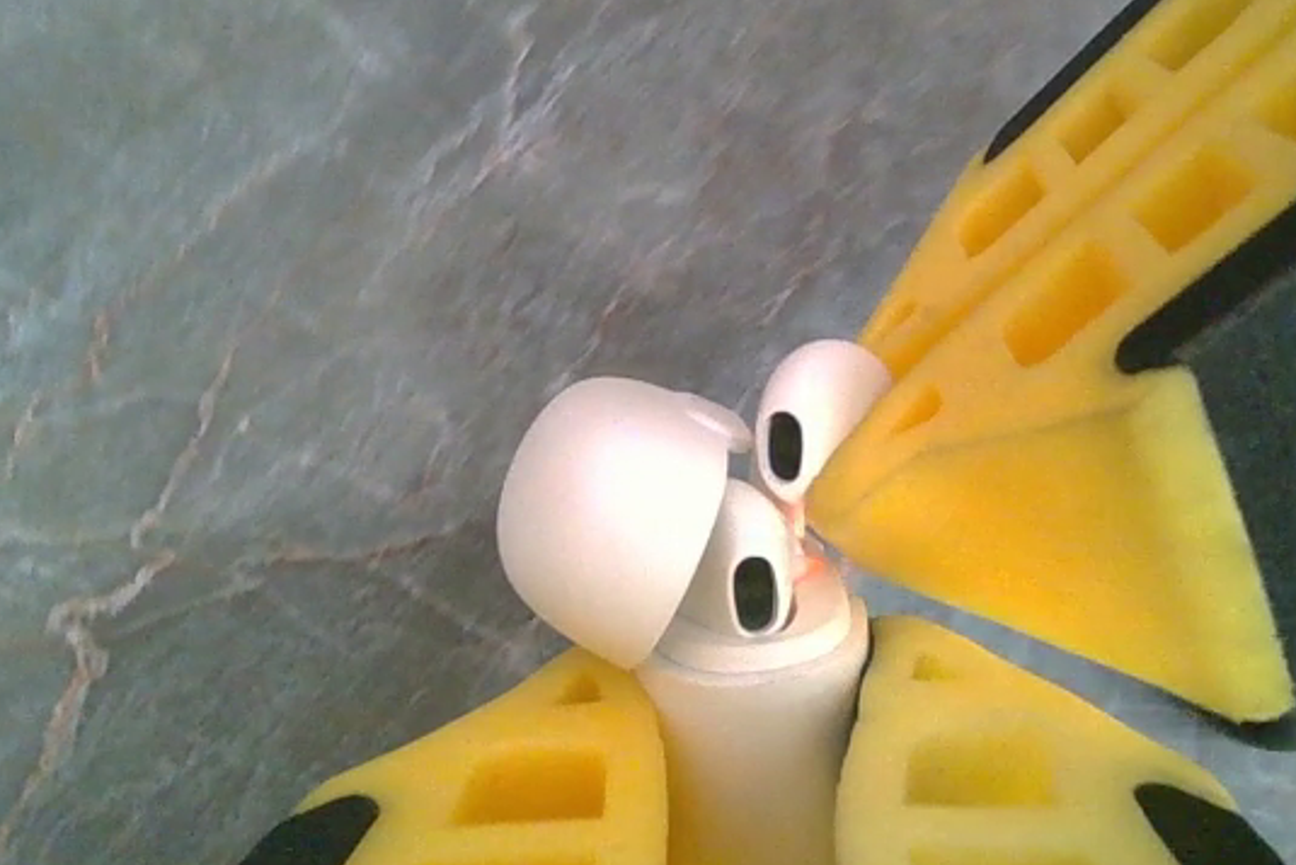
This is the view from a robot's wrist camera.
Any earbuds in view? Yes or no?
Yes
